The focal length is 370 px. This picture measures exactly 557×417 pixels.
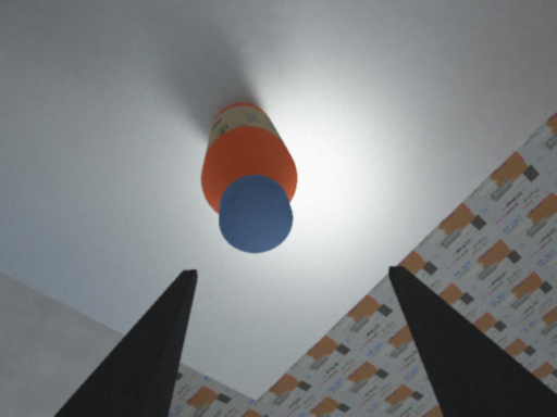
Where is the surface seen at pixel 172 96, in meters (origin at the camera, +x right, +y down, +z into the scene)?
(-0.079, -0.084, 0.278)

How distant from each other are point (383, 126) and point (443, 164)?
6.7 centimetres

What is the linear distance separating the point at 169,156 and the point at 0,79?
123mm

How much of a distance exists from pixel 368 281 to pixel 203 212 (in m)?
0.173

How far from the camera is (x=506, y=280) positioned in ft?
4.217

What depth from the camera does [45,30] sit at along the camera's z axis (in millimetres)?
253

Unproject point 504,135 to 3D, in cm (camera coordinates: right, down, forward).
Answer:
(19.4, -6.3, 32.3)

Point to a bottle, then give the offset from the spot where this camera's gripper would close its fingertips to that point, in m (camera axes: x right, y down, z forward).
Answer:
(250,197), offset (-0.017, -0.031, -0.016)

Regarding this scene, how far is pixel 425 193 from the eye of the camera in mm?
336

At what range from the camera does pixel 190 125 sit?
288 millimetres

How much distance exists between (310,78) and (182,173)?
0.410ft

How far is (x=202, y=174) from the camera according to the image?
0.614 feet

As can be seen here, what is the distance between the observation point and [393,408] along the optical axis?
1472 millimetres

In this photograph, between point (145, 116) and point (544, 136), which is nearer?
point (145, 116)

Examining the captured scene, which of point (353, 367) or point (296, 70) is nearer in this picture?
point (296, 70)

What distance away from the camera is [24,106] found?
0.269 metres

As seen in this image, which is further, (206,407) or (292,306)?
(206,407)

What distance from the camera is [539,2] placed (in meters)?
0.284
